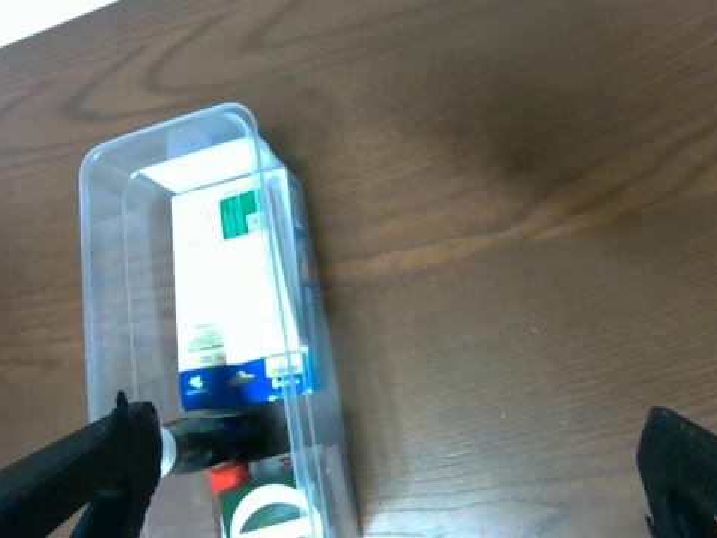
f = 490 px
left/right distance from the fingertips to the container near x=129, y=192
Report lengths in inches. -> 7.9 in left.
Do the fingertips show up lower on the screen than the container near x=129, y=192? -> Yes.
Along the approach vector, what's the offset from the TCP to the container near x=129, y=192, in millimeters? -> Roughly 273 mm.
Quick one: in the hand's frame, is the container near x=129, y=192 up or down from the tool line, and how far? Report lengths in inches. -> 1.0 in down.
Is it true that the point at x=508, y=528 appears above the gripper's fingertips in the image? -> No.
